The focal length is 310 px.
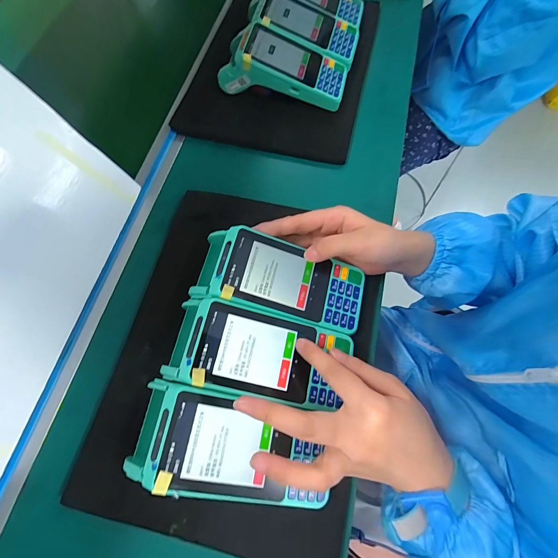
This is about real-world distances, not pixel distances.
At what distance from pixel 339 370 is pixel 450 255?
18.6cm

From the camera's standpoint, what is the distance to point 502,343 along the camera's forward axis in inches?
11.17

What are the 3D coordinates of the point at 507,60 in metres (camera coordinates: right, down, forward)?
(0.377, -0.361, 0.517)

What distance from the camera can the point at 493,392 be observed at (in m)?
0.269

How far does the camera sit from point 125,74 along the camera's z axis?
1.017 m

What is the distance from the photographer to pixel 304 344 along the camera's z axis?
263 millimetres

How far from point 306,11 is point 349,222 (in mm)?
359

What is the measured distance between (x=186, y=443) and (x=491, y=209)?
1.765 m

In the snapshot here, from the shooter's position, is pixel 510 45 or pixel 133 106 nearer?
pixel 510 45

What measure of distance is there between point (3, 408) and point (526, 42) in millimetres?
827

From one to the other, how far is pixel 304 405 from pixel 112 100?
124.1 cm

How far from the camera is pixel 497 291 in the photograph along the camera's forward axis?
385mm

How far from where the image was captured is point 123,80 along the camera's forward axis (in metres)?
1.031

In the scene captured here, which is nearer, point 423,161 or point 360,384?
point 360,384

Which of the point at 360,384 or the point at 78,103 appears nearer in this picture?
the point at 360,384

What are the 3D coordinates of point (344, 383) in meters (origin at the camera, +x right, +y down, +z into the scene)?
(0.048, 0.077, 0.232)

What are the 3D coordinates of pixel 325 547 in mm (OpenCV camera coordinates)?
(42, 241, 282)

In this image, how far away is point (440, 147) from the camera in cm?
74.0

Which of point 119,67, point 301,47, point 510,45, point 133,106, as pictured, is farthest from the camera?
point 133,106

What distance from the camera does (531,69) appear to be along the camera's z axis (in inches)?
21.97

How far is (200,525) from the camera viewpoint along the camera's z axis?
27.5 centimetres

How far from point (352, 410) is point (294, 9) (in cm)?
51.6

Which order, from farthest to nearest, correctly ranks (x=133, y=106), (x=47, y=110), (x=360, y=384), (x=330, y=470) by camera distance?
(x=133, y=106), (x=47, y=110), (x=360, y=384), (x=330, y=470)
